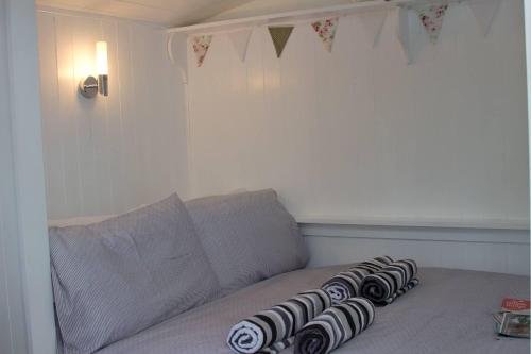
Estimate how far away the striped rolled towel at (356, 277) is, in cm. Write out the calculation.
Edges: (328, 293), (392, 260)
True span ≈ 23.2 cm
Apparent span = √((392 − 328)² + (293 − 260)²) = 72 px
Focal length ≈ 670 px
Distance from the camera = focal length × true span / apparent span = 670 × 23.2 / 72 = 215.9 cm
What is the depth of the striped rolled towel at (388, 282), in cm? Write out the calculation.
Edges: (361, 296), (417, 265)
True span ≈ 20.5 cm
Apparent span = √((417 − 361)² + (296 − 265)²) = 64 px
Distance from the camera = focal length × true span / apparent span = 670 × 20.5 / 64 = 214.6 cm
